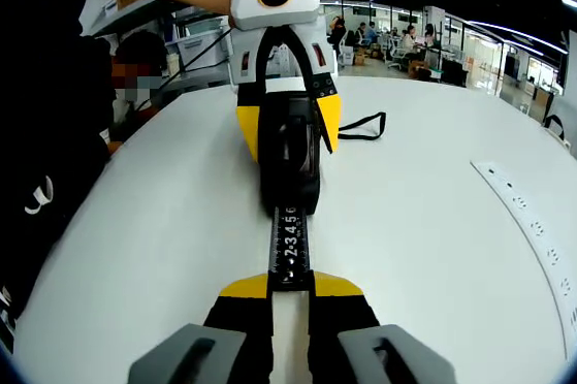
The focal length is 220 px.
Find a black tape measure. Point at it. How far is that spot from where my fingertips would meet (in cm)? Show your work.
Where the fingertips would meet: at (299, 270), depth ≈ 12.5 cm
Black tape measure: at (290, 252), depth ≈ 13.1 cm
Ahead = object depth - fingertip depth = 13.1 - 12.5 = 0.6 cm
Right of the fingertips ≈ -0.5 cm
Down from the fingertips ≈ -1.0 cm
Distance = √(ahead² + right² + down²) = √(0.6² + (-0.5)² + (-1.0)²) = 1.3 cm
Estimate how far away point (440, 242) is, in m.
0.138
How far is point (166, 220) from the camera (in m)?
0.174
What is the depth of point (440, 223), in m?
0.152
